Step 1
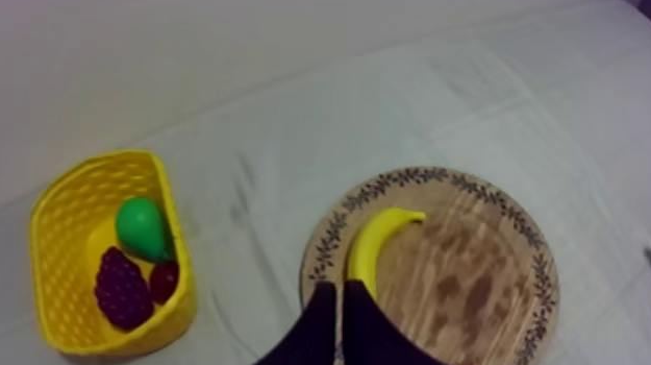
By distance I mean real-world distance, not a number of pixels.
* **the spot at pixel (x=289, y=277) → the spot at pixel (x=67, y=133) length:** 16 in.
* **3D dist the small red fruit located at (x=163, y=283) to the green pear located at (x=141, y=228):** 3 in.
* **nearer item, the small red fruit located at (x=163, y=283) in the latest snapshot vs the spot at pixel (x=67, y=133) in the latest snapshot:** The small red fruit located at (x=163, y=283) in the latest snapshot.
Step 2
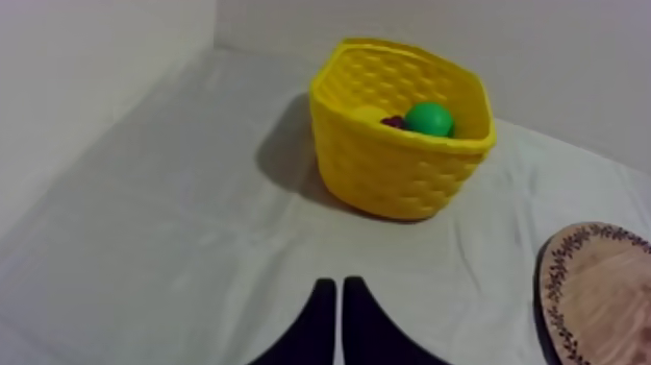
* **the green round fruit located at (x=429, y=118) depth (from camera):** 18 in.
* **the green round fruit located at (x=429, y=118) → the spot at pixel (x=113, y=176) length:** 15 in.
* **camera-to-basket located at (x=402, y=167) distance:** 14 in.
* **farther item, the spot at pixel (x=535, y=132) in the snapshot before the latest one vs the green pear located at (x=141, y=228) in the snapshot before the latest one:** The spot at pixel (x=535, y=132) in the snapshot before the latest one.
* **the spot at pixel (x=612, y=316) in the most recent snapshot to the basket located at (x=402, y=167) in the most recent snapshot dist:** 11 in.
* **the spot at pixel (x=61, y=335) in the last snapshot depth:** 10 in.
